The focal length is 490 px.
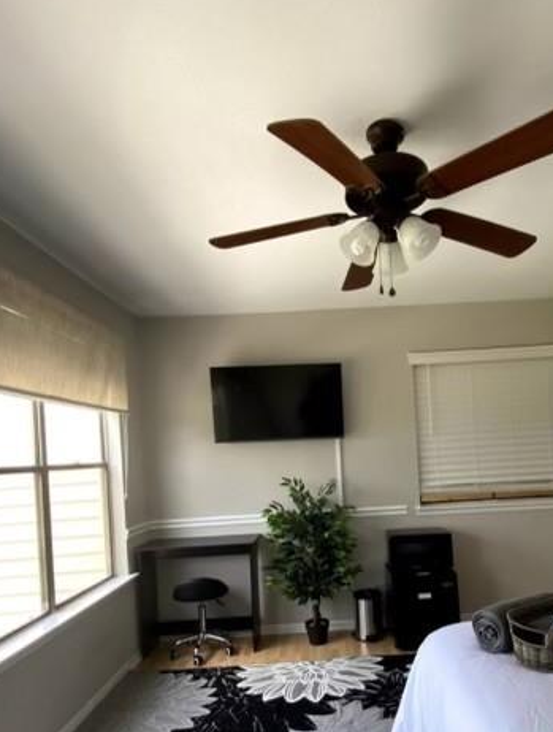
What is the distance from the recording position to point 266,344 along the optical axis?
13.0 ft

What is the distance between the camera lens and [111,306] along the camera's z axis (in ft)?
12.0

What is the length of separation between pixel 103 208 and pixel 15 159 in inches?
15.9

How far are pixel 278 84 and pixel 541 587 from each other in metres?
3.66

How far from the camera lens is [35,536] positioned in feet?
8.24

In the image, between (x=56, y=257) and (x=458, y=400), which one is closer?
(x=56, y=257)

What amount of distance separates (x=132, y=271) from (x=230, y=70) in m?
1.72

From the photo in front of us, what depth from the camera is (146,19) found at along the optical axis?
1547 millimetres

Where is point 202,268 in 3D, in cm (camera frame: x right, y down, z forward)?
(-41, -53, 314)

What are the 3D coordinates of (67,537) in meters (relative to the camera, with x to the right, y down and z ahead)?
(-1.16, 0.99, 2.81)

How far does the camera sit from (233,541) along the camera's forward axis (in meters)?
3.44

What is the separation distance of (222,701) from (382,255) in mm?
2428

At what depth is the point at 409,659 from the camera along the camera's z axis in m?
2.80

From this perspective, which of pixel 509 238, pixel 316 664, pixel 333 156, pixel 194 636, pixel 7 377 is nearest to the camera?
pixel 333 156

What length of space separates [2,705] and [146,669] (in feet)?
4.21

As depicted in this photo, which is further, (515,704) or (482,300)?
(482,300)

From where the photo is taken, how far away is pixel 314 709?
229cm

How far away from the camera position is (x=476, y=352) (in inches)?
148

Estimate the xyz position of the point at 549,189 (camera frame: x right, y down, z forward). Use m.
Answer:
(1.24, -0.77, 2.26)

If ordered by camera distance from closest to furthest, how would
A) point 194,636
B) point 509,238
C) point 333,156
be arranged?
point 333,156, point 509,238, point 194,636

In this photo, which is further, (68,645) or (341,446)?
(341,446)

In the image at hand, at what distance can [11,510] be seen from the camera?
2.40 m

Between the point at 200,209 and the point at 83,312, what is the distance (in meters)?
1.00
